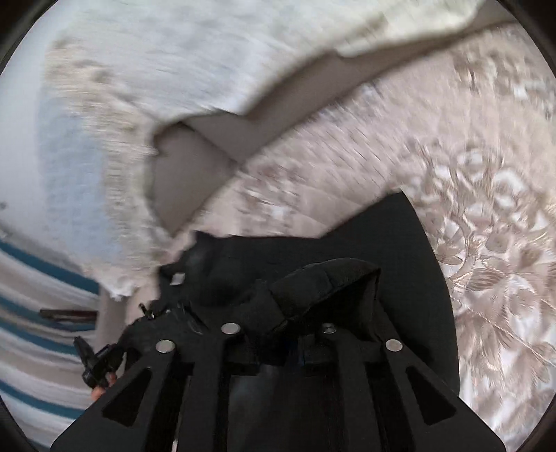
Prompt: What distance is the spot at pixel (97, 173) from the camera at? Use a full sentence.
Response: Along the camera's viewing axis, the spot at pixel (97, 173) is 27.6 centimetres out.

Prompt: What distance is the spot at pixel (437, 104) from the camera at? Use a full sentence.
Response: Along the camera's viewing axis, the spot at pixel (437, 104) is 11.7 centimetres out.

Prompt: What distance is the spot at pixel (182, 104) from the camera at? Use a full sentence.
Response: Along the camera's viewing axis, the spot at pixel (182, 104) is 22.0 centimetres out.

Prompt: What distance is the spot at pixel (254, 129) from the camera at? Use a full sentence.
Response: Along the camera's viewing axis, the spot at pixel (254, 129) is 25.7 centimetres out.

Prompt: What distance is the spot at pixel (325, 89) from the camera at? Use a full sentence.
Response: Along the camera's viewing axis, the spot at pixel (325, 89) is 19.2 centimetres out.

